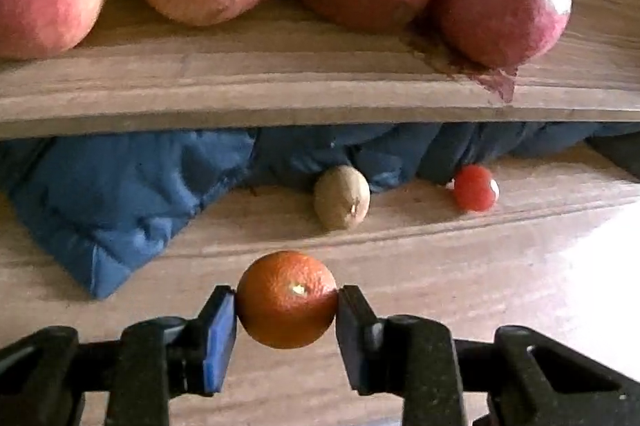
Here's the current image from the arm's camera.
A grasp on the small brown fruit seen at (340,196) requires a jaw opening of about 2.7 centimetres.
Between the small brown fruit seen at (340,196) and the dark blue cloth seen at (101,202), the one closer to the camera is the dark blue cloth.
The distance from the dark blue cloth seen at (101,202) to the orange fruit seen at (286,299) is 10.0 centimetres.
Measured from the camera, the orange fruit seen at (286,299) is 14.1 centimetres away.
